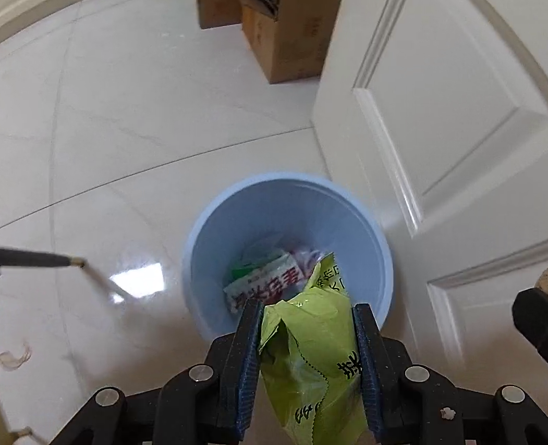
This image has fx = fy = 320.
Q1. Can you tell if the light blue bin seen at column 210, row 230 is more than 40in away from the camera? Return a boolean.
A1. false

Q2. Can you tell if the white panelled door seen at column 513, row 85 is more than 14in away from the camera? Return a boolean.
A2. false

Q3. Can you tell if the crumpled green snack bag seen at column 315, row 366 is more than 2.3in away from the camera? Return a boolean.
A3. true

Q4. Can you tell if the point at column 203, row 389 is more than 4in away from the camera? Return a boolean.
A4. false

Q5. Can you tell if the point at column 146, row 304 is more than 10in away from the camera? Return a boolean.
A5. true

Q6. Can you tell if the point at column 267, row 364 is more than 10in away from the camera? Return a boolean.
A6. false

